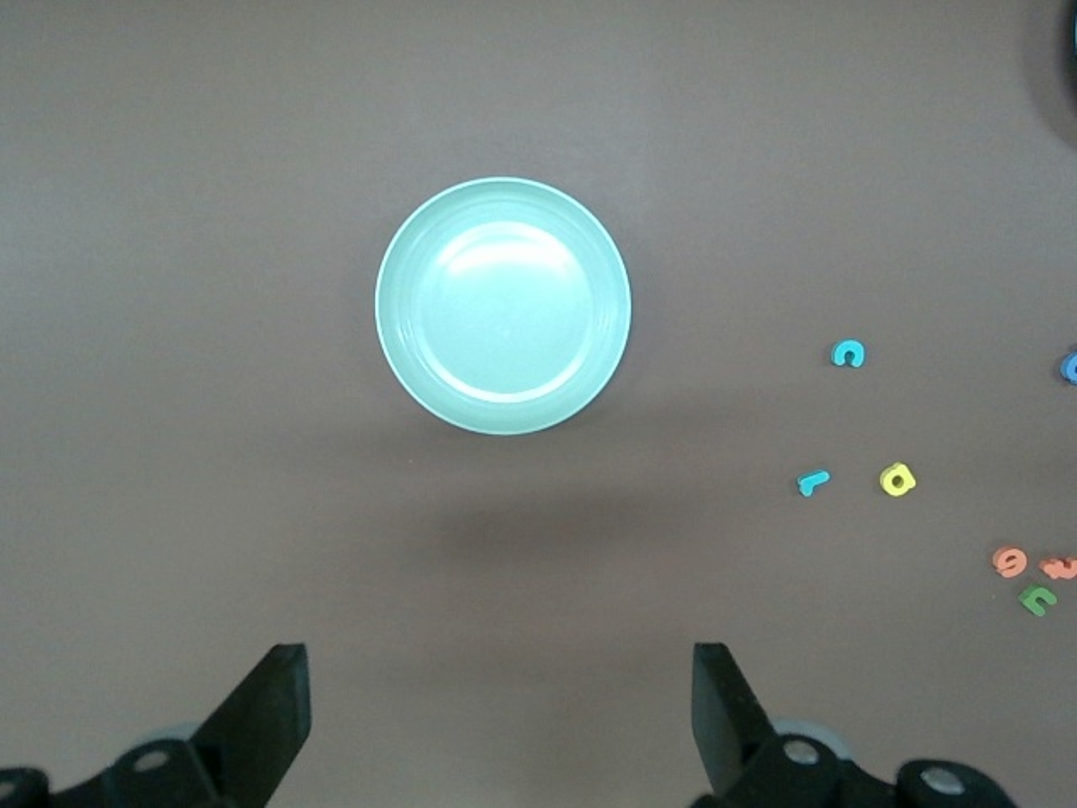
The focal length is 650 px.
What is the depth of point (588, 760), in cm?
60.5
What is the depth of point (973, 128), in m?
0.507
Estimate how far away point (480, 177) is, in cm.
51.1
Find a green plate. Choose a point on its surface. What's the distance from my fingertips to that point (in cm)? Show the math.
Where the fingertips would meet: at (502, 658), depth ≈ 16.4 cm
Green plate: at (502, 302), depth ≈ 52.3 cm
Forward = object depth − fingertip depth = 52.3 − 16.4 = 35.9 cm
Right of the fingertips ≈ -2.3 cm
Down from the fingertips ≈ -15.0 cm
Straight-line distance = √(forward² + right² + down²) = √(35.9² + (-2.3)² + (-15.0)²) = 39.0 cm
